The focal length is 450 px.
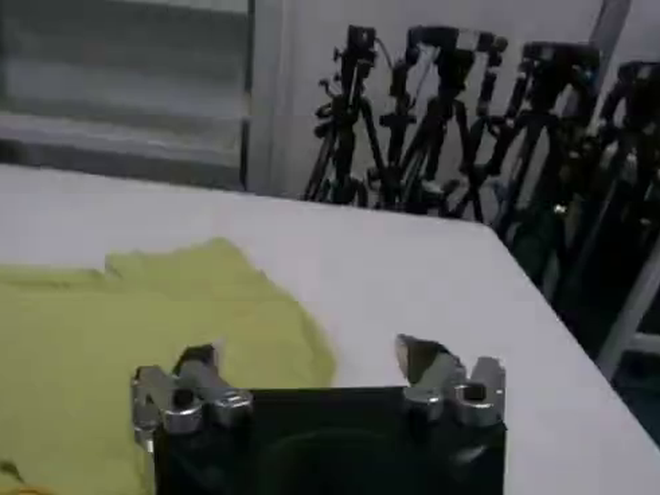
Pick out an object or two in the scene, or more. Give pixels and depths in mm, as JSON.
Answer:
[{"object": "shirt", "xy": [42, 350], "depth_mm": 347}]

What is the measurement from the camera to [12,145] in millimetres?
1486

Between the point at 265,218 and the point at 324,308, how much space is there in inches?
9.04

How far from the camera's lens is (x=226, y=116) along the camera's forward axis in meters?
1.46

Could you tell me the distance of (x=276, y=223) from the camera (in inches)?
25.15

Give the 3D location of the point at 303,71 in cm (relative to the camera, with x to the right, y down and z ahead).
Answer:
(-9.6, -61.4, 156.9)

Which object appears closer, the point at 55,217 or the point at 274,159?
the point at 55,217

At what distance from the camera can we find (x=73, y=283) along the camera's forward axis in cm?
43.8

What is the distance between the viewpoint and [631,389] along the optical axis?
1.34 metres

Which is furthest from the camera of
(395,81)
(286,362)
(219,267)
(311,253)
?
(395,81)

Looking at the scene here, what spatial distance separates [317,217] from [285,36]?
3.567ft

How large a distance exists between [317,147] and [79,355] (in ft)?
4.57

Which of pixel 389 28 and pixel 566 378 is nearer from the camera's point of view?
pixel 566 378

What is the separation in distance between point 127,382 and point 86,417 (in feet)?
0.13

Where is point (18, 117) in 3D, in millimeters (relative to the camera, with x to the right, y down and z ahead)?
(-892, -371, 1219)

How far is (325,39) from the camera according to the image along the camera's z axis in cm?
154.2

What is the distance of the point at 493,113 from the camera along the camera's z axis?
4.704ft

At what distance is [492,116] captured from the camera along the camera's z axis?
1.40 meters
